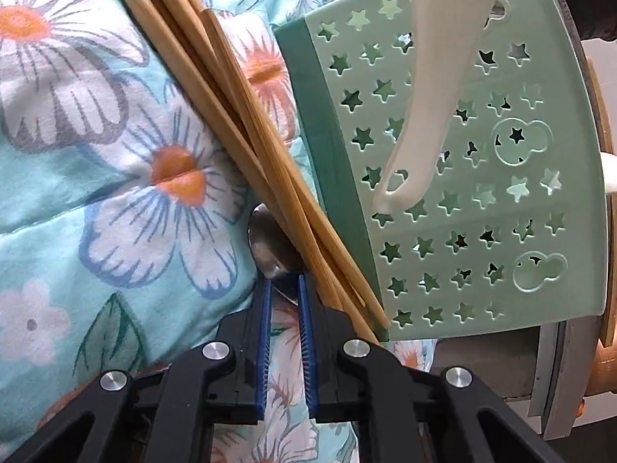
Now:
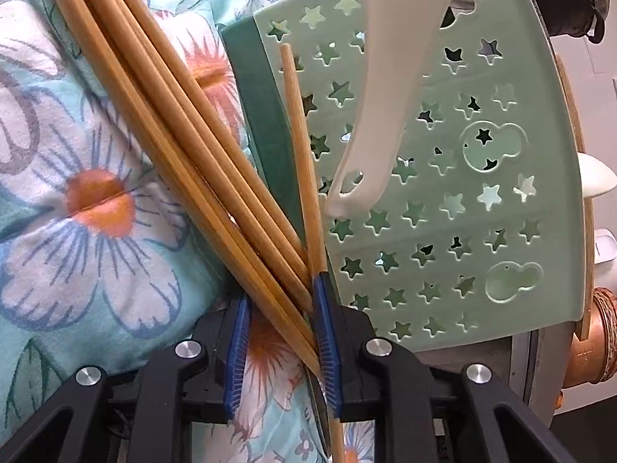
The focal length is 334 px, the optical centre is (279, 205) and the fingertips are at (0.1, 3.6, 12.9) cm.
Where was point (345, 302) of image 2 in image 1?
[381, 286]
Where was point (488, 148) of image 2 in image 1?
[521, 149]
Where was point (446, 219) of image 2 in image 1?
[478, 209]
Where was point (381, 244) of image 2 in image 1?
[419, 231]
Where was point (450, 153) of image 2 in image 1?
[482, 147]
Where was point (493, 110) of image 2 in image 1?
[522, 108]
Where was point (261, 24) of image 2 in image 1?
[312, 26]
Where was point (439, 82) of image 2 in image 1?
[472, 82]
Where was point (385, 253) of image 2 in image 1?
[421, 239]
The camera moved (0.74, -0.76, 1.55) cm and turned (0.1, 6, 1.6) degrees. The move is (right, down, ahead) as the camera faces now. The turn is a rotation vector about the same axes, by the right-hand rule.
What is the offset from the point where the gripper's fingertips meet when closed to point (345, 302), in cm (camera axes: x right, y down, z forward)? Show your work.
Match in image 1: (381, 286)
Lens distortion: small
With the camera's turn undone = (381, 286) rotated by (-0.1, -6, -1.6) degrees = (346, 282)
Parallax in y = 282 − 302 = -20 px
Pixels from centre = 282 − 205 = 77 px
Depth = (focal length × move down − pixels from centre × move ahead) / parallax = (334 × (-0.76) − 77 × 1.55) / (-20) = (-253.84 − 119.35) / (-20) = -373.19 / (-20) = 18.7 cm
Right of the camera ≈ 3.8 cm
Down from the camera ≈ 5.7 cm
From the fingertips = (right, down, depth) − fingertips = (3.8, 5.7, 18.7) − (0.1, 3.6, 12.9) = (3.7, 2.1, 5.8) cm
Between the fingers? no
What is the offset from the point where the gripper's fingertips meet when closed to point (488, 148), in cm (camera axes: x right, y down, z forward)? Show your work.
Match in image 1: (521, 149)
Lens distortion: too large to triangulate
Depth by eye ≈ 14.2 cm
Right of the camera ≈ 10.4 cm
Down from the camera ≈ -2.8 cm
From the fingertips = (right, down, depth) − fingertips = (10.4, -2.8, 14.2) − (0.1, 3.6, 12.9) = (10.3, -6.4, 1.3) cm
Between the fingers? no
